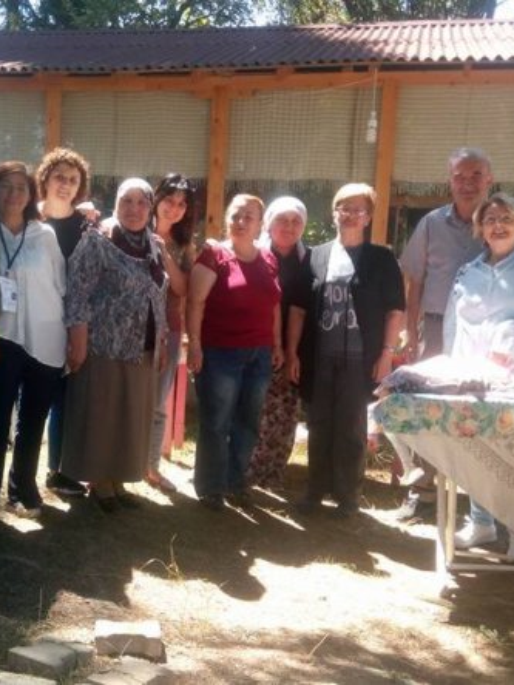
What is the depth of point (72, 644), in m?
3.027
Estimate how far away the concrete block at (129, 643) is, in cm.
309.6
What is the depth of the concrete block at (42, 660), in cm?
292.4
